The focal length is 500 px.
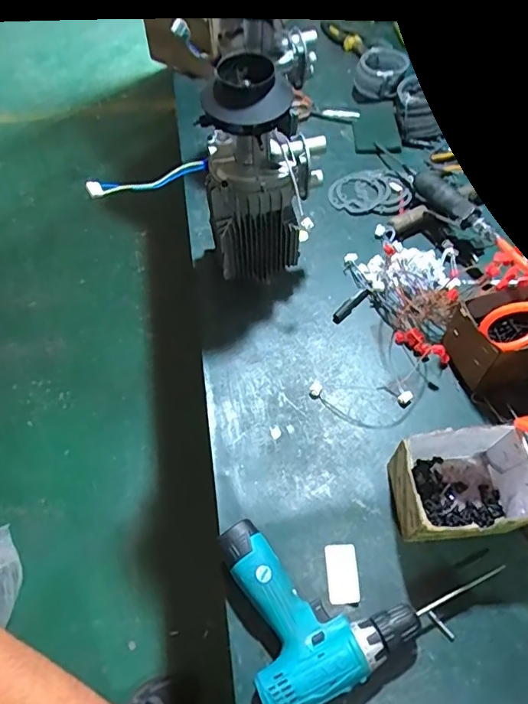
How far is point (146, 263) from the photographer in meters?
1.833

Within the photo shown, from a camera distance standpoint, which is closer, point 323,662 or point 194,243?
point 323,662

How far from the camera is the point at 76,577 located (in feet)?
4.111

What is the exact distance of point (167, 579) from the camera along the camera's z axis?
1248mm

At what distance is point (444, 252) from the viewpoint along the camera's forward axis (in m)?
0.855

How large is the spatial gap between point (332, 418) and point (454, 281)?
31.0 centimetres

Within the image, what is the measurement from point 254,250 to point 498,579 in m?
0.548

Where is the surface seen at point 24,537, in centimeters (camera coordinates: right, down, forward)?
(-61.8, 47.8, 129.3)

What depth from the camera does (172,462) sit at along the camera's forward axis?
1401 millimetres

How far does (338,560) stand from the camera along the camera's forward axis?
615 millimetres

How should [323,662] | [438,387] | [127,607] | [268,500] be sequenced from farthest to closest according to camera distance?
[127,607] > [438,387] > [268,500] > [323,662]

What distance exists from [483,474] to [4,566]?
3.476ft

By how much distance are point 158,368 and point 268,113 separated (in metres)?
1.086

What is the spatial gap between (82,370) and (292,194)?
3.553ft

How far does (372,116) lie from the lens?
106.4cm

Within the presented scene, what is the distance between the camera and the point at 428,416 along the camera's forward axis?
712 mm

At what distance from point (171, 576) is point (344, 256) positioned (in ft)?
2.946

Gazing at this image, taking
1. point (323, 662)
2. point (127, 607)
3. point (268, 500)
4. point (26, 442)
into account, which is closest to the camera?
point (323, 662)

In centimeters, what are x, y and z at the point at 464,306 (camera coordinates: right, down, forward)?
(27.3, -6.2, 68.6)

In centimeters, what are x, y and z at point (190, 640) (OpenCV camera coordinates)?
(-17.3, 67.7, 117.6)

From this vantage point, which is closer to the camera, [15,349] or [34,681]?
[34,681]

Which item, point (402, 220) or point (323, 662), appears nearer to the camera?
point (323, 662)

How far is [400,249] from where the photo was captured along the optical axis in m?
0.848
